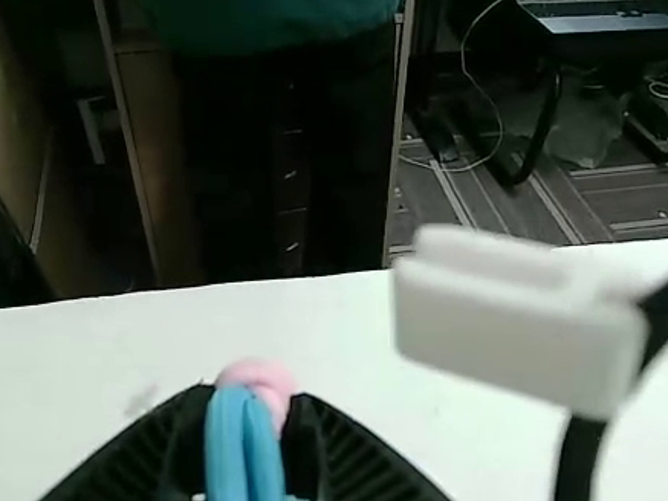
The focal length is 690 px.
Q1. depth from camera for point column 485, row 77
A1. 2.52 m.

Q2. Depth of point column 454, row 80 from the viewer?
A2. 2.61 m.

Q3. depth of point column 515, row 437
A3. 0.47 m.

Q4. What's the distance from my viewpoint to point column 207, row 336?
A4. 0.55 m.

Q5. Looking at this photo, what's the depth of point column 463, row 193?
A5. 2.05 m.

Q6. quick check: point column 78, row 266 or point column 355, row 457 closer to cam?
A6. Point column 355, row 457.

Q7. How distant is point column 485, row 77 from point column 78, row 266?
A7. 1.56 m.

